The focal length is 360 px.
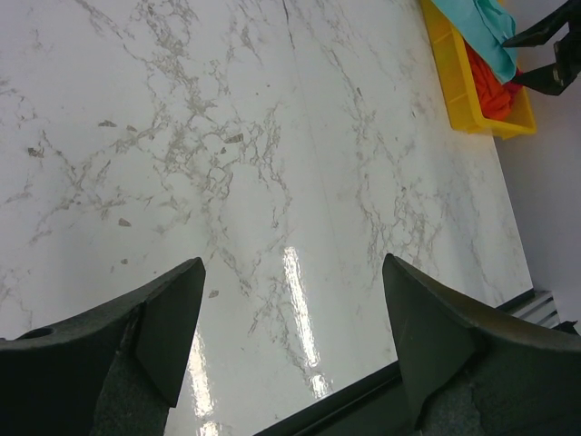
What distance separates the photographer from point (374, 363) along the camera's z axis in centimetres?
44.2

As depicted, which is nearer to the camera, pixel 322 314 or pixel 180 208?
pixel 180 208

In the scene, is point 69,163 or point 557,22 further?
point 557,22

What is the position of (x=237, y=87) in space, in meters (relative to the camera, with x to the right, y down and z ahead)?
(-0.066, -0.151, 0.406)

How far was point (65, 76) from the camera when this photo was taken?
30.5 cm

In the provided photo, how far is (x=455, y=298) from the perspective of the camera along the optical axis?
0.317 ft

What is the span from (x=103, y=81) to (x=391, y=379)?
1.530ft

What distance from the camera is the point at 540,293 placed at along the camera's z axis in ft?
2.476

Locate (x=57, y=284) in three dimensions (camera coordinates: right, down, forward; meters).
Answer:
(-0.184, 0.050, 0.273)

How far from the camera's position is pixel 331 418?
0.390 metres

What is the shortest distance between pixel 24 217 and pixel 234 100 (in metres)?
0.233

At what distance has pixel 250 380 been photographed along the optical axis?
34.6 centimetres

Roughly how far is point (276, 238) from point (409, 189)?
264mm

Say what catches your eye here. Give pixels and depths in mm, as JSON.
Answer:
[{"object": "marble table", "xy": [290, 308], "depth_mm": 389}]

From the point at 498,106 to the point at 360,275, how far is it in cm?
47.6

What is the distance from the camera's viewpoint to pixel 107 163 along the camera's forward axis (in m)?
0.311

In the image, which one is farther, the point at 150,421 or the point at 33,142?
the point at 33,142

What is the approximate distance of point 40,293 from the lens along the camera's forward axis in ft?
0.871
